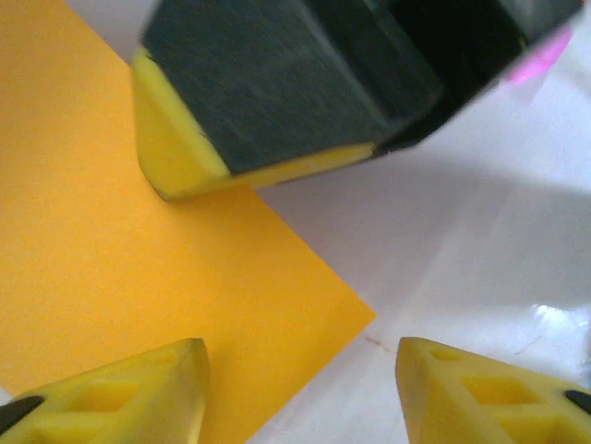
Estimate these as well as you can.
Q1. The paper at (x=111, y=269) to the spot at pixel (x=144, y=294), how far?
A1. 0.5 in

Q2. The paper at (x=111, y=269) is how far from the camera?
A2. 4.1 in

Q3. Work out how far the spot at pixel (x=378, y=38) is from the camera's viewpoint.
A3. 2.8 in

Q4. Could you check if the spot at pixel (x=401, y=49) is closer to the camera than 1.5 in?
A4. Nope

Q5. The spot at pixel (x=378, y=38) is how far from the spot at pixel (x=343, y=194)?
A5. 4.0 in

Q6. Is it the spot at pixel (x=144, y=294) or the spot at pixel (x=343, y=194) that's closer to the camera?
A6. The spot at pixel (x=144, y=294)

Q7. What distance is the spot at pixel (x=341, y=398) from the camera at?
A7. 6.0 in

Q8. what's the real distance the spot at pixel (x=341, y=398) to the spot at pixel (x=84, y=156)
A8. 5.2 in

